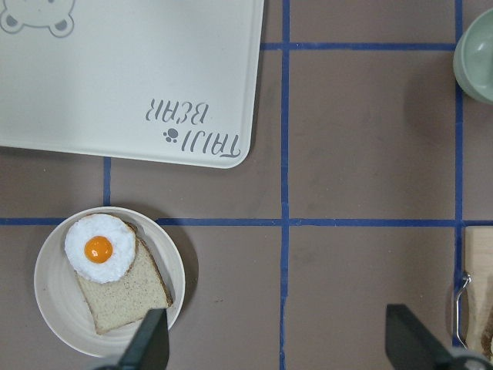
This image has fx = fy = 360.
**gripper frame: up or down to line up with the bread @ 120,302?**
down

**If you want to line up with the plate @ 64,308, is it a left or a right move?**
left

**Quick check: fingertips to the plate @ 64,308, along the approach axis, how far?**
30.7cm

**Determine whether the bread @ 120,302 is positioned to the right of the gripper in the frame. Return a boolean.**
false

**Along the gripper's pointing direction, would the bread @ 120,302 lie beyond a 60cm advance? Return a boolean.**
false

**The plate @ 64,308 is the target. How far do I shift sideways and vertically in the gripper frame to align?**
left: 26.1cm and down: 14.4cm

